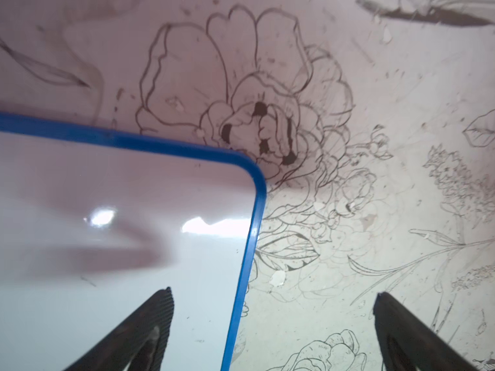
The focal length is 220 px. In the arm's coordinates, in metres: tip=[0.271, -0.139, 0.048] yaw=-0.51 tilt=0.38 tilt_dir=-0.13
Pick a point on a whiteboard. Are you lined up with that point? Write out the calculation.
Whiteboard: pixel (110, 215)
Where the gripper would land: (252, 251)
Gap right in the picture ≈ -0.063 m
Gap up in the picture ≈ 0.033 m
Picture right, in the arm's axes = (cos(yaw), sin(yaw)) = (cos(-0.51), sin(-0.51)) = (0.873, -0.488)
Picture up, in the arm's axes = (-sin(yaw), cos(yaw)) = (0.488, 0.873)
Move = gap right × picture right + gap up × picture up = -0.063 × (0.873, -0.488) + 0.033 × (0.488, 0.873) = (-0.039, 0.060) m
New position = tip + move = (0.271, -0.139) + (-0.039, 0.060) = (0.232, -0.079) m
Distance to move = √((-0.039)² + 0.060²) = 0.072 m
Lined up (within 0.02 m)? 0.072 ≥ 0.02, so no
